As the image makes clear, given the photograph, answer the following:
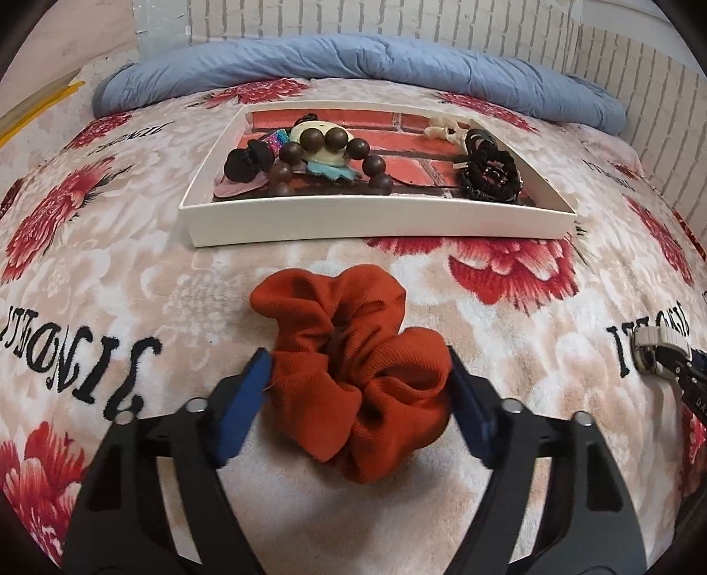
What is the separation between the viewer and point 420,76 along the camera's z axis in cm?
58.9

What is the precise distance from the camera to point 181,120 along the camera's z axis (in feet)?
1.23

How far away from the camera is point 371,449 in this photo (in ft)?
0.26

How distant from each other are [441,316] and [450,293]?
19mm

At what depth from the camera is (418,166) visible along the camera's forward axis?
0.853ft

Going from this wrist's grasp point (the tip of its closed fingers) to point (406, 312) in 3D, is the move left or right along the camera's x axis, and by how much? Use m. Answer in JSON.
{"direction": "right", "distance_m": 0.030}

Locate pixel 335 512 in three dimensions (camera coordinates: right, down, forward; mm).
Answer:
(-8, 96, 84)

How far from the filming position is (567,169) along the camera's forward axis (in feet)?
1.15

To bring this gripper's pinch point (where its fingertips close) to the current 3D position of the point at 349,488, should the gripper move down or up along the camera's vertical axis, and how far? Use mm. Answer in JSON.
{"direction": "down", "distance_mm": 53}

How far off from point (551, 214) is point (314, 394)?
23.0 centimetres

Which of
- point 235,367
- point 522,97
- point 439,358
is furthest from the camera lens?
point 522,97

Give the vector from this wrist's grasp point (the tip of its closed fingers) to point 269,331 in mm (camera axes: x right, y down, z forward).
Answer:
(-44, -9, 7)

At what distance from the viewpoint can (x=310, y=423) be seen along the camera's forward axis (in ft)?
0.27

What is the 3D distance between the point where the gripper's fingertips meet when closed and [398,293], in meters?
0.04

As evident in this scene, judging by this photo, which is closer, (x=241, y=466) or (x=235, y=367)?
(x=241, y=466)

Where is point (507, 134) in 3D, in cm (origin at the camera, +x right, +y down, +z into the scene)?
(29.3, -28.1, 40.6)

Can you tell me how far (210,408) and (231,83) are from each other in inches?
32.47

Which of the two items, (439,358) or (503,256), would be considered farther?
(503,256)

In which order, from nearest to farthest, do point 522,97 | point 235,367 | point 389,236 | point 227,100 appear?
point 235,367 → point 389,236 → point 227,100 → point 522,97

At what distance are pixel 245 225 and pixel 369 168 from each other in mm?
106

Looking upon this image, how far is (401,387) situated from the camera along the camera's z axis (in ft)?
0.28

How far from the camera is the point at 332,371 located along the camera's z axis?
10.5 cm

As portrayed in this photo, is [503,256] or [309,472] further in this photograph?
[503,256]

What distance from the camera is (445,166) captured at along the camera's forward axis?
0.882ft

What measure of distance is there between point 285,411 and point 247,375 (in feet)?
0.07

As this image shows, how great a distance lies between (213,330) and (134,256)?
106 mm

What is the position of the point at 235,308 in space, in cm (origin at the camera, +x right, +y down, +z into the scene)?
(-6.7, 1.5, 14.4)
